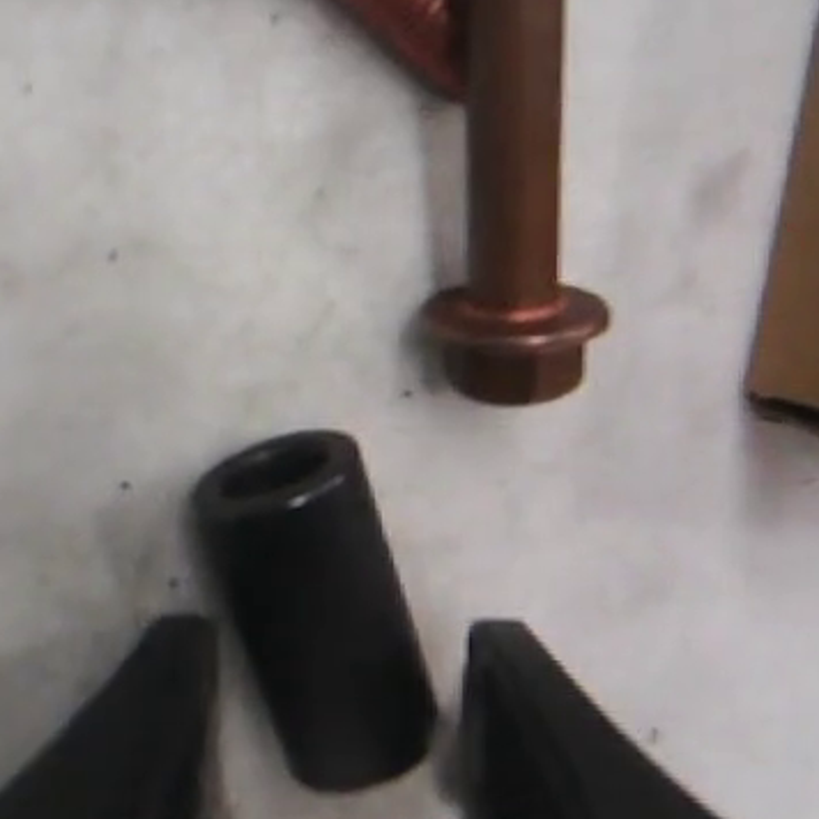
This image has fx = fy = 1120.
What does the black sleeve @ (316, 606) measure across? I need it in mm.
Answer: 17 mm.
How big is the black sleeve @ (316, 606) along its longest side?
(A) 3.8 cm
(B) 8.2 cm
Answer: (A)
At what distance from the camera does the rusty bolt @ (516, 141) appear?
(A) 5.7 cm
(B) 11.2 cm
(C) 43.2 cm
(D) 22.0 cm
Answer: (B)
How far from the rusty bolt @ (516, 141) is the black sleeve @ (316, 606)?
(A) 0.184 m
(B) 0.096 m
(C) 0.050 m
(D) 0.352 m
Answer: (C)
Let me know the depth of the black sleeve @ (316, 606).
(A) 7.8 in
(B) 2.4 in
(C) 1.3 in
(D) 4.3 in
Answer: (D)
